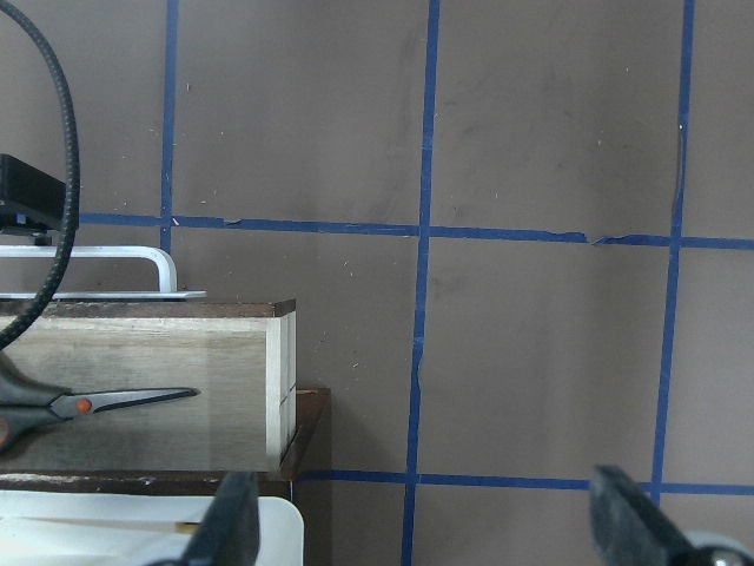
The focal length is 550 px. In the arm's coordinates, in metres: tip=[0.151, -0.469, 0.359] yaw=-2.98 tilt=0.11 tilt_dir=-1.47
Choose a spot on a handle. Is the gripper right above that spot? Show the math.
Handle: at (17, 419)
Where the gripper would land: (393, 348)
Gap right in the image: about -0.269 m
Gap up in the image: about -0.028 m
Image right, in the arm's axes = (cos(yaw), sin(yaw)) = (cos(-2.98), sin(-2.98)) = (-0.987, -0.161)
Image up, in the arm's axes = (-sin(yaw), cos(yaw)) = (0.161, -0.987)
Move = gap right * image right + gap up * image up = -0.269 * (-0.987, -0.161) + (-0.028) * (0.161, -0.987) = (0.261, 0.071) m
Target = tip + move = (0.151, -0.469) + (0.261, 0.071) = (0.412, -0.398) m
Length of the move = sqrt(0.261^2 + 0.071^2) = 0.270 m
Lined up (within 0.02 m)? 0.270 >= 0.02, so no
